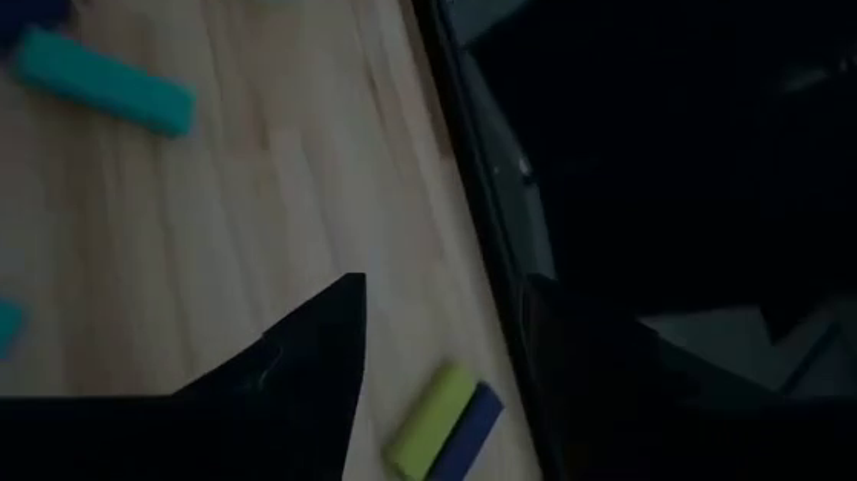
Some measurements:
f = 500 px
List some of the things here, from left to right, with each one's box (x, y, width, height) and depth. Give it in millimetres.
- teal block: [15, 28, 180, 108], 225 mm
- yellow block: [385, 365, 92, 116], 293 mm
- dark blue block: [428, 383, 76, 98], 303 mm

